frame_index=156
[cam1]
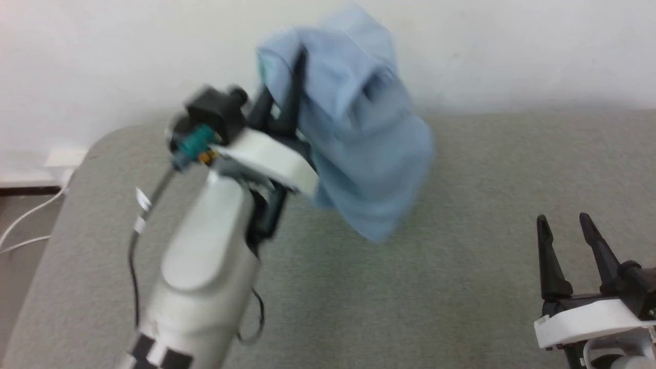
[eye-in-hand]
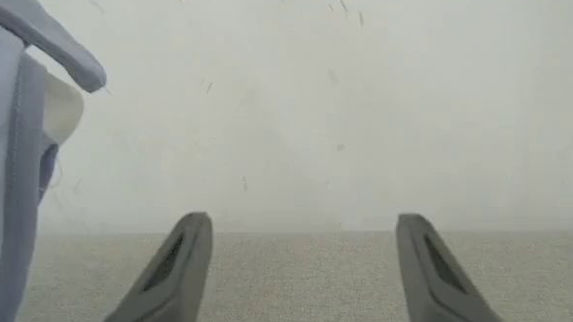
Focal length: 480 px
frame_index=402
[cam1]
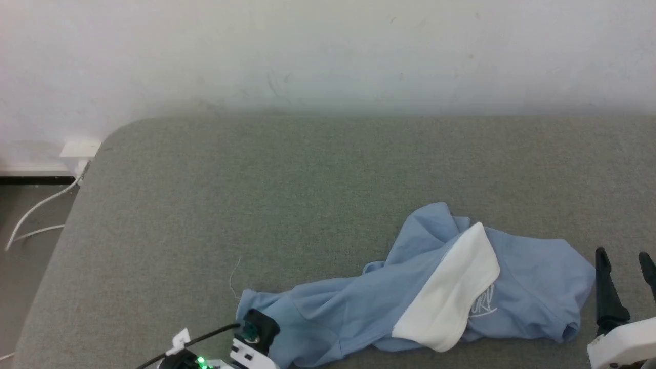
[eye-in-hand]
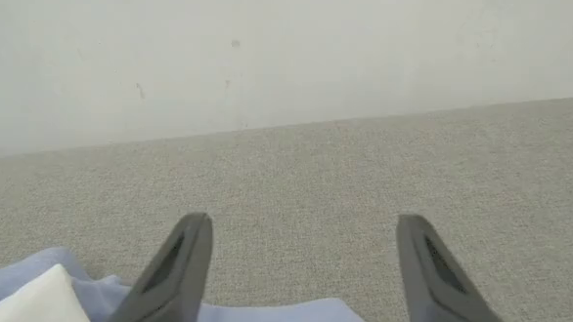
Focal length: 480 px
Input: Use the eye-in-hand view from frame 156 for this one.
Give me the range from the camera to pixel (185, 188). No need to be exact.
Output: 64 cm
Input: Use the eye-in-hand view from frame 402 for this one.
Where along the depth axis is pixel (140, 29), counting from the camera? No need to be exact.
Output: 55 cm
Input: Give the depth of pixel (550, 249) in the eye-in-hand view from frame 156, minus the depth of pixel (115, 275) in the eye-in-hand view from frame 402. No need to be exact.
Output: 14 cm
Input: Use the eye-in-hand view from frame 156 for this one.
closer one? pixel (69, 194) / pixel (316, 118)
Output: Pixel (316, 118)
